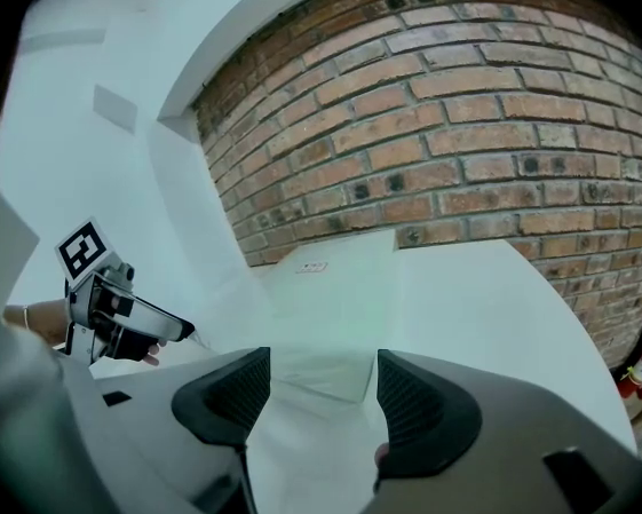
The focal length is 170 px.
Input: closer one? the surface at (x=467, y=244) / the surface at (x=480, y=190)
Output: the surface at (x=480, y=190)
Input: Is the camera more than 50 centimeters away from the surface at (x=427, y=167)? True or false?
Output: false
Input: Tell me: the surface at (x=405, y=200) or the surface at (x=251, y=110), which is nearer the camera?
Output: the surface at (x=405, y=200)
